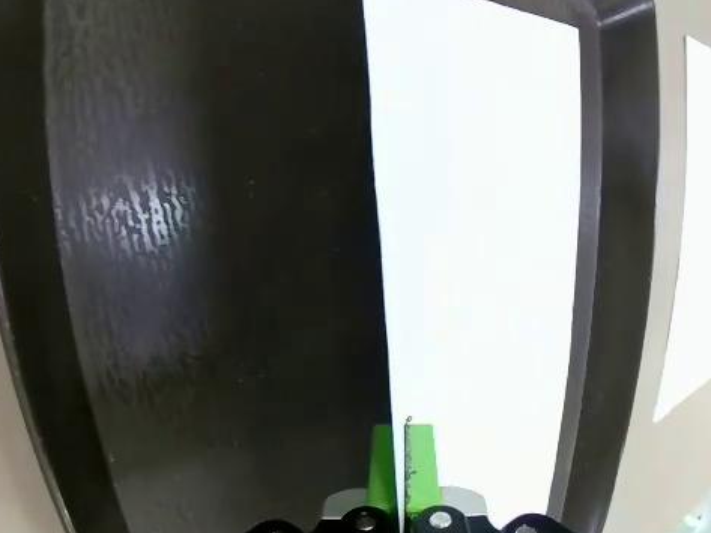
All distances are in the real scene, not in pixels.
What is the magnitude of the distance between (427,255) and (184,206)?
9.5 centimetres

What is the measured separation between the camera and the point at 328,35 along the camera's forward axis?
0.167m

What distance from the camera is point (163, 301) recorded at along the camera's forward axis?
156mm

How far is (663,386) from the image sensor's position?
380mm

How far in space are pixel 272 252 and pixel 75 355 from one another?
6.9 cm

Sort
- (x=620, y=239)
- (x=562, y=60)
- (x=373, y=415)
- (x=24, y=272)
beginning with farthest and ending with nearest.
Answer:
(x=620, y=239) > (x=562, y=60) > (x=373, y=415) > (x=24, y=272)

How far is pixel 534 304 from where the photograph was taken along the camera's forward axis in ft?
0.826

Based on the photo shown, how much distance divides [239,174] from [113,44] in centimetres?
5.5

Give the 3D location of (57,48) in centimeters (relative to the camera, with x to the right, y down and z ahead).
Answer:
(-8.1, -5.9, 12.4)

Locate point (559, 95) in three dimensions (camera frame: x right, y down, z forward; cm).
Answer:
(9.6, -8.1, 23.5)

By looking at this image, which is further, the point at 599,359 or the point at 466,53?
the point at 599,359

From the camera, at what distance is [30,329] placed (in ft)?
0.418

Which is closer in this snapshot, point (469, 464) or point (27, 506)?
point (27, 506)

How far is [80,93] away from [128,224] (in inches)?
1.56

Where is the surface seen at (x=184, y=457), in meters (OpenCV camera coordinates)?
(-0.058, 0.063, 0.168)

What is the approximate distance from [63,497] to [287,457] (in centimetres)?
8.5

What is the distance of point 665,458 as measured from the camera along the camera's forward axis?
0.426 m

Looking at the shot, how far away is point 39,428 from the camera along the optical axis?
125 mm

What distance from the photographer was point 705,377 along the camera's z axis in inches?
17.40

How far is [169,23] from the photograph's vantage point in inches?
5.50

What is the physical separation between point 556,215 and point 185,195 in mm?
175

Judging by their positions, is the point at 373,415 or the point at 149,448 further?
the point at 373,415

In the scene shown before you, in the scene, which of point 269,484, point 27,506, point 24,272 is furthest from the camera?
point 269,484
